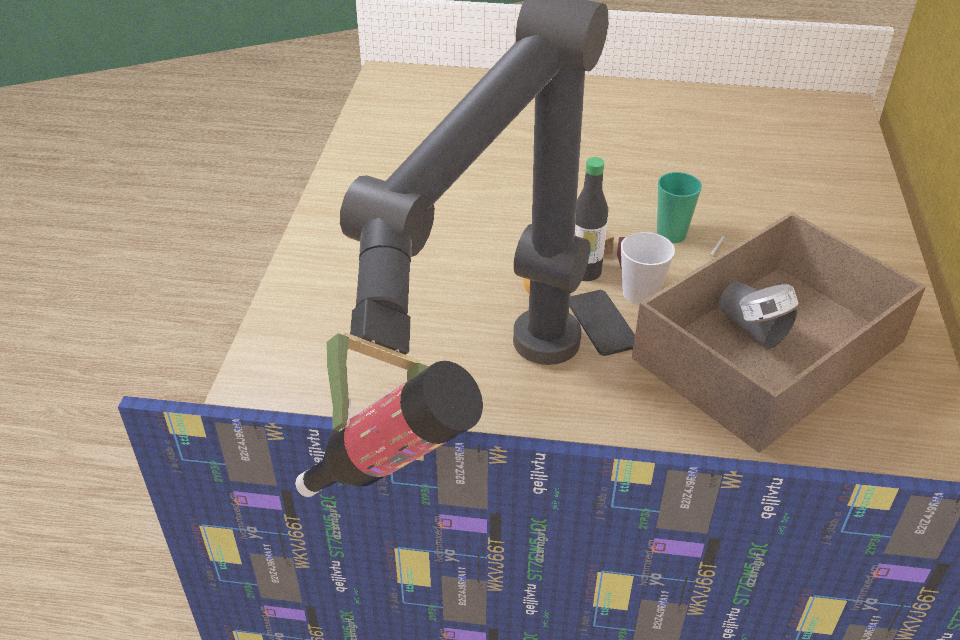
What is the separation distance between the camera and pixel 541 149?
1.335m

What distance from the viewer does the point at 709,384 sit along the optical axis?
1.466m

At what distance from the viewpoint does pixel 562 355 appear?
1.569 m

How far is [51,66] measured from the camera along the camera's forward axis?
3757 mm

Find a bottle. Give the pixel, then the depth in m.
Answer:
(398,429), 0.999 m

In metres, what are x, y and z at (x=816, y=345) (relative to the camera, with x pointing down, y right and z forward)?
(0.042, 0.556, 1.613)

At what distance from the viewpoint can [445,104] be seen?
7.227ft

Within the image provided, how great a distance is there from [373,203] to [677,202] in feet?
2.365

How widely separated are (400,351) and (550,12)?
0.455 m

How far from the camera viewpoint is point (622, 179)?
1980 mm

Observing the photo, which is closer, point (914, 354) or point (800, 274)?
point (914, 354)

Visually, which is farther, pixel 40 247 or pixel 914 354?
pixel 40 247

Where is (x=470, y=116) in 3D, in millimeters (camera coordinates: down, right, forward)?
(-254, -12, 1217)

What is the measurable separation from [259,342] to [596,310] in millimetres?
570

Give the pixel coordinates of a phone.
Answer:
[602,322]

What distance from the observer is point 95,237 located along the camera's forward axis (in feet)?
9.953

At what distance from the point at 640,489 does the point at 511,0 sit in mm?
3473

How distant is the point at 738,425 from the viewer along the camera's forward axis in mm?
1454

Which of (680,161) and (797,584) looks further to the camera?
(680,161)
